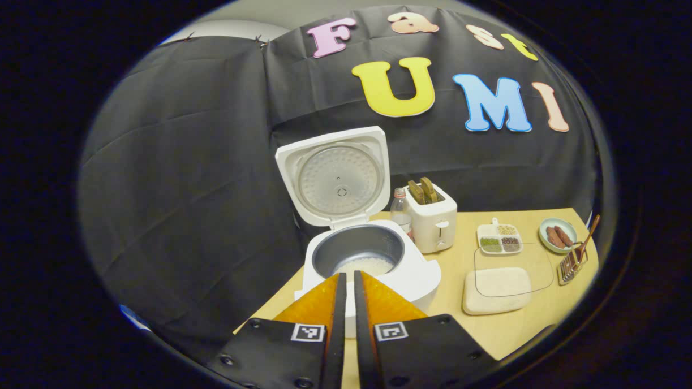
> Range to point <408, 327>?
5.5 cm
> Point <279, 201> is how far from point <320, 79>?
81.6 cm
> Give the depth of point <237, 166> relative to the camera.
76.8 cm
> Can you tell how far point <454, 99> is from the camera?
57.4 cm
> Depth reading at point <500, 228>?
48.2 cm
